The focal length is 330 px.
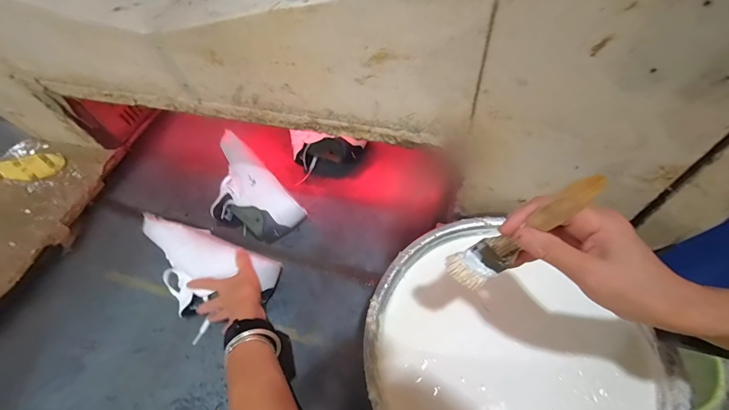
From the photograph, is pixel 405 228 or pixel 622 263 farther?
pixel 405 228

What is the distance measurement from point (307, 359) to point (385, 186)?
34.0 cm

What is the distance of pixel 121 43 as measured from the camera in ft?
1.433

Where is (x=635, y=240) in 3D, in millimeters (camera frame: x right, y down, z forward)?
(195, 25, 234)

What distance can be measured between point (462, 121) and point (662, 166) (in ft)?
0.681

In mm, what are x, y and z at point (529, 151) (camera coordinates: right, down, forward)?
(189, -61, 375)

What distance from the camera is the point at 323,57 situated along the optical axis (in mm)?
359

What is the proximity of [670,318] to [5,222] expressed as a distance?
109.3cm

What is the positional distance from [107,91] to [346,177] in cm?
43.5

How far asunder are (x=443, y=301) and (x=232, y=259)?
0.344 meters

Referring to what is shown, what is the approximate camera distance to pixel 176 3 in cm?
42.2

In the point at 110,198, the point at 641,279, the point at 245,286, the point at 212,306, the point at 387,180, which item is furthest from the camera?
the point at 110,198

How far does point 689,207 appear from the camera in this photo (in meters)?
0.372

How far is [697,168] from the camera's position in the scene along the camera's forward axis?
12.96 inches

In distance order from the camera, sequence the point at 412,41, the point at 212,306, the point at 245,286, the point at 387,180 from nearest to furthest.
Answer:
the point at 412,41
the point at 245,286
the point at 212,306
the point at 387,180

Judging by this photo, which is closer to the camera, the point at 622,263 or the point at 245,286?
the point at 622,263

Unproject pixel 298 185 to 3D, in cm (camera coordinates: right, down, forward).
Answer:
(-14.2, -4.2, 69.6)

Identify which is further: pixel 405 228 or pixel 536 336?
pixel 405 228

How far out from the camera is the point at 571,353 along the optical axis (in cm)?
38.0

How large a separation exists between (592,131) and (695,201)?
16.0cm

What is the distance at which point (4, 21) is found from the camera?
478mm

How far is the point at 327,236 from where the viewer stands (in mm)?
630

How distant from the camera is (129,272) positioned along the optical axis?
2.108 ft
